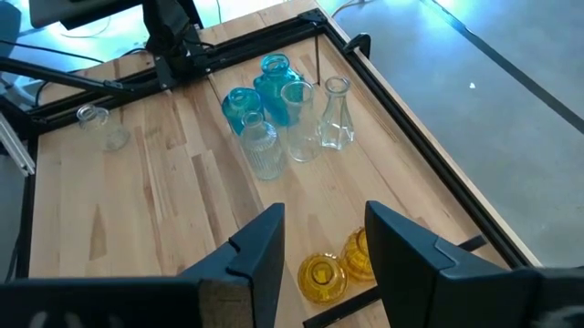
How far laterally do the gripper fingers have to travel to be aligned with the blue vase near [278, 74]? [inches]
1.6 inches left, roughly.

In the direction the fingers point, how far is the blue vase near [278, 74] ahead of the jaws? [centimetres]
Roughly 40.2 centimetres.

